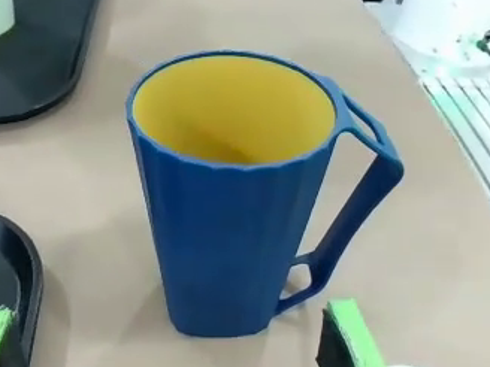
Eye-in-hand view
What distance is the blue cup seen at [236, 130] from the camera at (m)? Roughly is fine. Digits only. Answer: 0.24
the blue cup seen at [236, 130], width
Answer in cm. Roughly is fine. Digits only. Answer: 10
